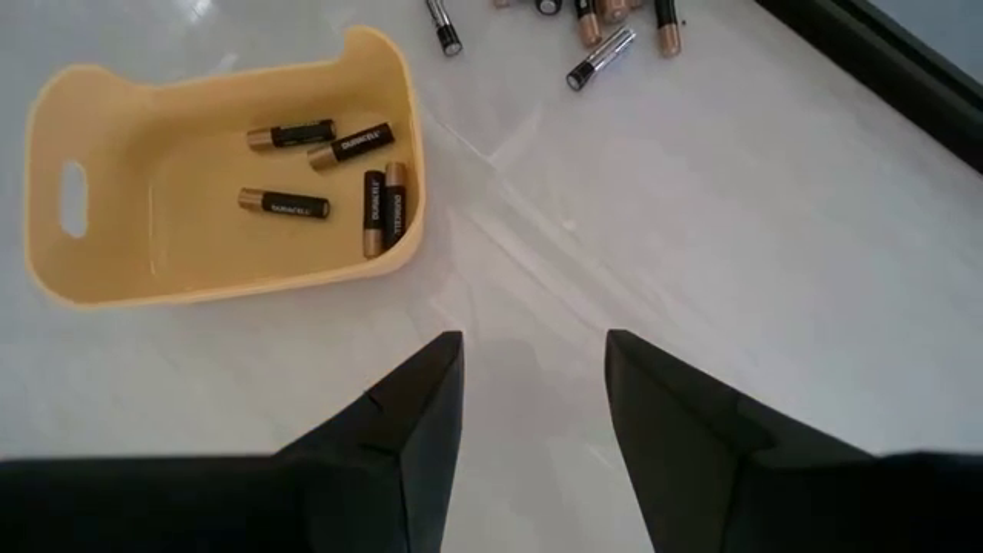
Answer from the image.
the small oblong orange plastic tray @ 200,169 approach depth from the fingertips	0.159 m
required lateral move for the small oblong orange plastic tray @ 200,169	Left
